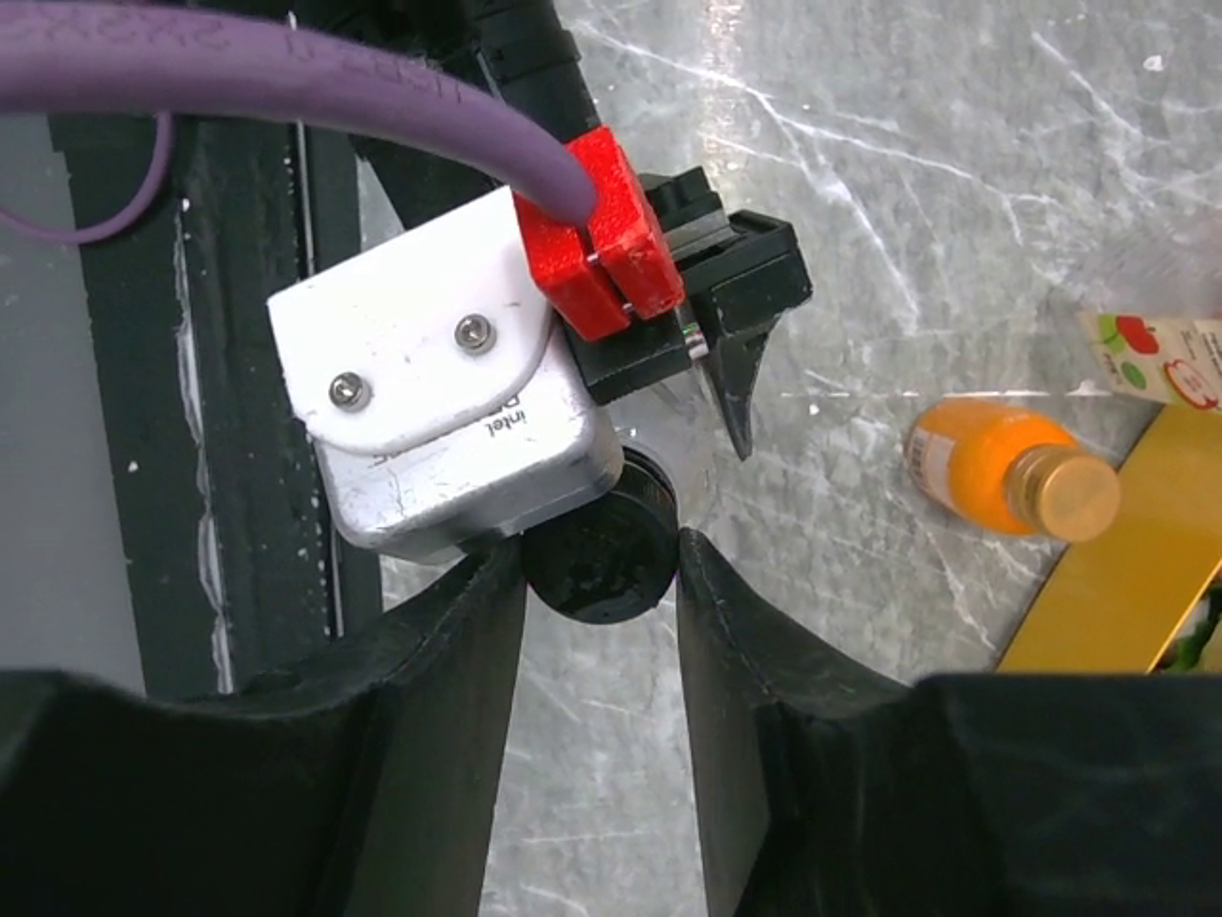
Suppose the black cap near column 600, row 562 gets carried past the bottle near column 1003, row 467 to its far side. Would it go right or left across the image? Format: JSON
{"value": "right"}
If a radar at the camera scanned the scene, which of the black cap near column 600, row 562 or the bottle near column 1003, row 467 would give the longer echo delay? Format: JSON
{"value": "the bottle"}
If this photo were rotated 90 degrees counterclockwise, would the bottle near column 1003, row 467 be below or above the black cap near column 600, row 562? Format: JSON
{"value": "above"}
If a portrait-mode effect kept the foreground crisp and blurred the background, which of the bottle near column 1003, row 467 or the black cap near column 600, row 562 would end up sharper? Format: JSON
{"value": "the black cap"}
